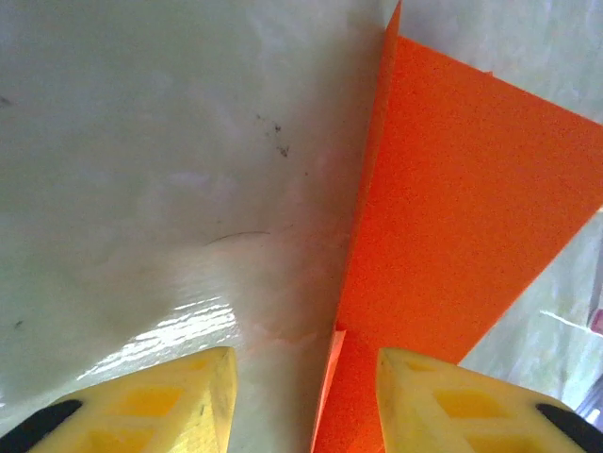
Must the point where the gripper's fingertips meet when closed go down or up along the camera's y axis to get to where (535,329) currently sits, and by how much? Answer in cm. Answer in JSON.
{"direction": "down", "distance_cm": 5.6}

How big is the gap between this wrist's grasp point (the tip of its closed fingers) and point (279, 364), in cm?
4.5

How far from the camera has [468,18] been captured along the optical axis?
5.88 inches

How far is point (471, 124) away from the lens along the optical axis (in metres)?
0.104

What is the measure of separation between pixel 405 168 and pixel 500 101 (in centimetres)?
3.1

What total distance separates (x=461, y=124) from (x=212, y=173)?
0.072 meters

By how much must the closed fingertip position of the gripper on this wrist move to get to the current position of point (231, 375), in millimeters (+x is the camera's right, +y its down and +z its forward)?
(-18, 7, -5)

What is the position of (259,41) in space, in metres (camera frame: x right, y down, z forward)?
(-0.011, -0.050, 0.099)

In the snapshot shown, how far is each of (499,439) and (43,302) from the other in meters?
0.095

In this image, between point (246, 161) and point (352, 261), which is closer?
point (246, 161)

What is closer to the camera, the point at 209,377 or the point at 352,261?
the point at 209,377

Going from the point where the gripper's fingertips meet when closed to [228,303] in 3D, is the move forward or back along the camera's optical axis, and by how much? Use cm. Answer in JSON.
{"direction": "forward", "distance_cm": 1.9}

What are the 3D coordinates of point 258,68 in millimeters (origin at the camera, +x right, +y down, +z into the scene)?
(-12, -43, 101)

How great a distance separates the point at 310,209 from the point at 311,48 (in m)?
0.049

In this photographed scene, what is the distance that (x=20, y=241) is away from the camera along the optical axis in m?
0.078

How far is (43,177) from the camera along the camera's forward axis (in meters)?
0.078

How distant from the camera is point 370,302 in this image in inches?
5.12

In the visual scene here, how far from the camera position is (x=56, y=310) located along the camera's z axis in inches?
3.38

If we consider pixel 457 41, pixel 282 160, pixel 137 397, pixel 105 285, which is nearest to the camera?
pixel 137 397

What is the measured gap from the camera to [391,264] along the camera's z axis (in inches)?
4.86

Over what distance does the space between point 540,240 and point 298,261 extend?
0.236 ft

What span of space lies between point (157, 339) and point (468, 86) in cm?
11.2

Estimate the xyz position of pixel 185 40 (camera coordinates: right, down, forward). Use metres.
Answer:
(-0.028, -0.044, 0.088)

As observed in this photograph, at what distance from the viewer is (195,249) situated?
103 mm

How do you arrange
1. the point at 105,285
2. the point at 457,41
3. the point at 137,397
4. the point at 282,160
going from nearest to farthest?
the point at 137,397 < the point at 105,285 < the point at 282,160 < the point at 457,41

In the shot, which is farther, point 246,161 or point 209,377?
point 246,161

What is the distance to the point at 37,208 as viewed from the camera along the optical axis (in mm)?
79
